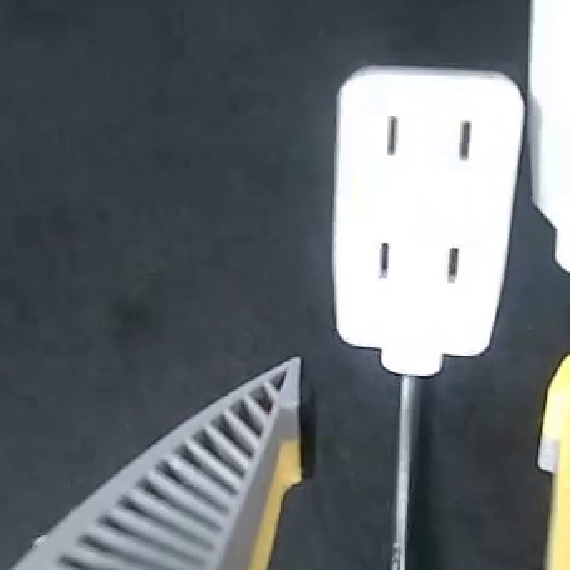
From this photo, how wide is the socket block? Reply in plain English. -> The socket block measures 2.8 centimeters across.
Estimate the camera's range to the socket block. Reply in plain English. -> The socket block is at a depth of 12.2 centimeters.
